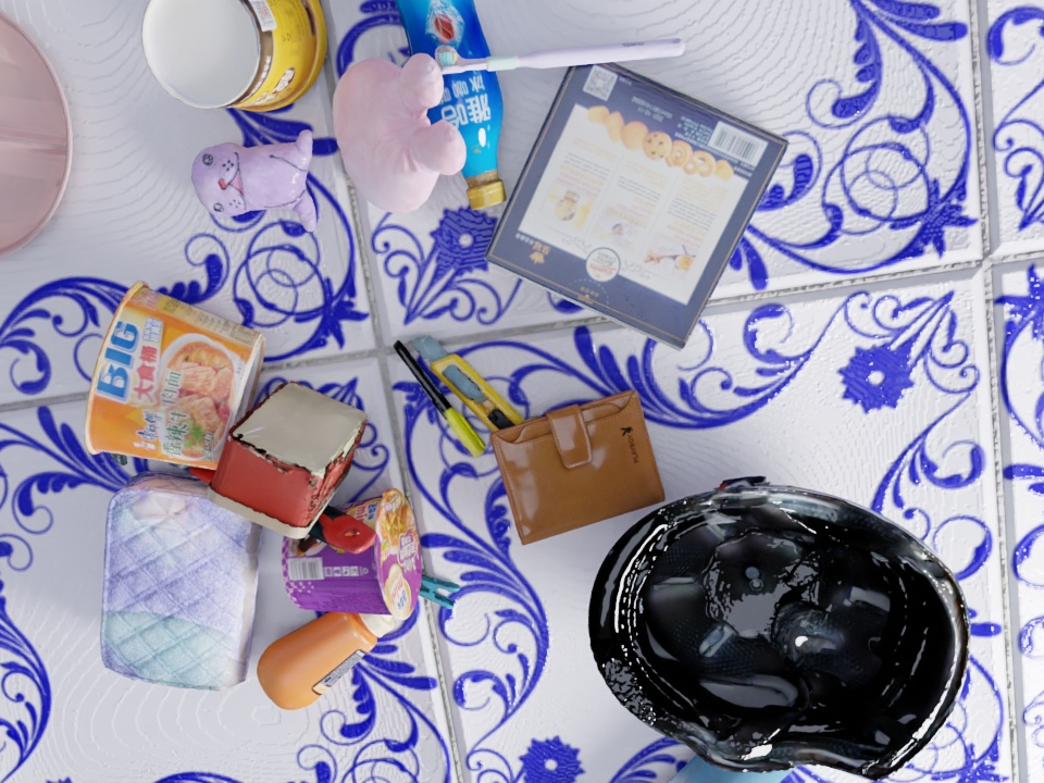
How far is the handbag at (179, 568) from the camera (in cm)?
90.8
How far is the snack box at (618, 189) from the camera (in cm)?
79.8
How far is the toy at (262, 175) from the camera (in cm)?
83.6
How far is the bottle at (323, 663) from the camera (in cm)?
91.5
